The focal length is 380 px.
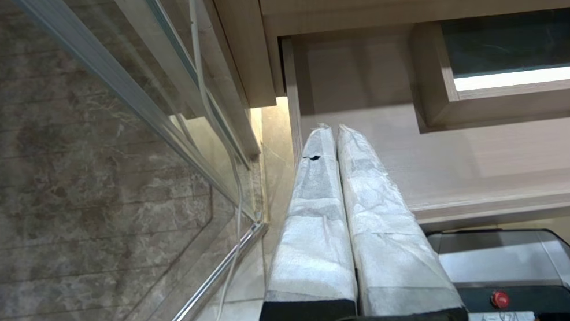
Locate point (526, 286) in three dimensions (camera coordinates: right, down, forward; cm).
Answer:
(42.8, 22.3, 63.7)

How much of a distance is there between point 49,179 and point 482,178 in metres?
1.01

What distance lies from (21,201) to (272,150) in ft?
2.10

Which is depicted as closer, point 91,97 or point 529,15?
point 529,15

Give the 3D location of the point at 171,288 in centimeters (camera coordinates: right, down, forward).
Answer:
(-25.7, 29.3, 86.0)

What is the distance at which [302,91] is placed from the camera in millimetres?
741

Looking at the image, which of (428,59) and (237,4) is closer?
(237,4)

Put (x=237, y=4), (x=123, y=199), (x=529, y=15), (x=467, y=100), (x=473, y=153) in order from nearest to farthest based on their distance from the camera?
(x=237, y=4) → (x=467, y=100) → (x=473, y=153) → (x=529, y=15) → (x=123, y=199)

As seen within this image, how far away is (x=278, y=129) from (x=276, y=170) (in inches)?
4.51

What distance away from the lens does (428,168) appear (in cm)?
69.1

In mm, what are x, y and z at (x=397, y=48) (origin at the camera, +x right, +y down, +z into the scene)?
(234, -232, 759)

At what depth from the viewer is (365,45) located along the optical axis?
2.509 ft

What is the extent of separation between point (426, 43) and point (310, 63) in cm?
22.7

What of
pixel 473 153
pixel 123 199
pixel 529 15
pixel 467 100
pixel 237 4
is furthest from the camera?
pixel 123 199

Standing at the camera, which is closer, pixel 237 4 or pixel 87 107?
pixel 237 4

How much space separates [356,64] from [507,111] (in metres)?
0.30

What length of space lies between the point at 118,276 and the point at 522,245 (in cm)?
85.4

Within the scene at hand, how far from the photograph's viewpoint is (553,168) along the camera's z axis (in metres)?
0.68

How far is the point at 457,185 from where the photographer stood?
68.0 centimetres

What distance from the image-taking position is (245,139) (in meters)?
0.82

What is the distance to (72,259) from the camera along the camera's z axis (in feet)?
2.94

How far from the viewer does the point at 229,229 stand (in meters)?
0.89

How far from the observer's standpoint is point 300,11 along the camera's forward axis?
525mm
